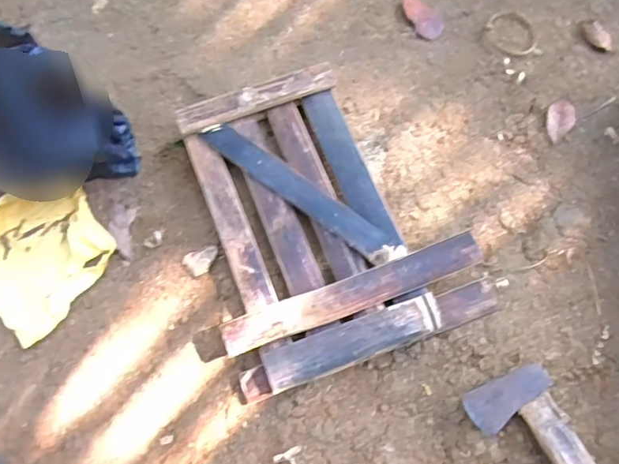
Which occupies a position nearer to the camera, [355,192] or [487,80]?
[355,192]

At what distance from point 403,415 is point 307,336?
0.131 metres

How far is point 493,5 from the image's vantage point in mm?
733

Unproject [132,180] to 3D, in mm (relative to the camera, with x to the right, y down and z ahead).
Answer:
(-222, -65, 687)

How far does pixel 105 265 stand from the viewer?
643 millimetres

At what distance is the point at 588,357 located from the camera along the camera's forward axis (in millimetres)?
560

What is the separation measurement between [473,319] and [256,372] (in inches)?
9.43

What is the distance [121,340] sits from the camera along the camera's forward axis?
1.990 feet

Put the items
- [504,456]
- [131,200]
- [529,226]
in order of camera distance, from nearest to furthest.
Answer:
[504,456], [529,226], [131,200]

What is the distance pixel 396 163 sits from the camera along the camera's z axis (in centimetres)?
65.6

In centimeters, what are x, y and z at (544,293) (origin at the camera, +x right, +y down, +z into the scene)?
(26.4, 6.9, 59.1)

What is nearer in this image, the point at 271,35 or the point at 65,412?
the point at 65,412

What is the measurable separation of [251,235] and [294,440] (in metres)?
0.227

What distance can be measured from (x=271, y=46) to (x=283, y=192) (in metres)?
0.238

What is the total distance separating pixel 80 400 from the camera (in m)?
0.587

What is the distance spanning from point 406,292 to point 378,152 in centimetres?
19.1

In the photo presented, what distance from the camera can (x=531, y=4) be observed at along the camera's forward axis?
2.393 feet

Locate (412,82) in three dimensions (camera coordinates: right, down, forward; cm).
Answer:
(13.4, -19.4, 69.9)

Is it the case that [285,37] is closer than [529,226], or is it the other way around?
[529,226]

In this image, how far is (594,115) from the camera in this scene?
66.4 centimetres

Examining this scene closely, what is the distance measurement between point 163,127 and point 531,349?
51.7 centimetres

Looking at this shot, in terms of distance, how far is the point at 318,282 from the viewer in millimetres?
586

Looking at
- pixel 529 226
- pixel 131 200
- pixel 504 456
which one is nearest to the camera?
pixel 504 456
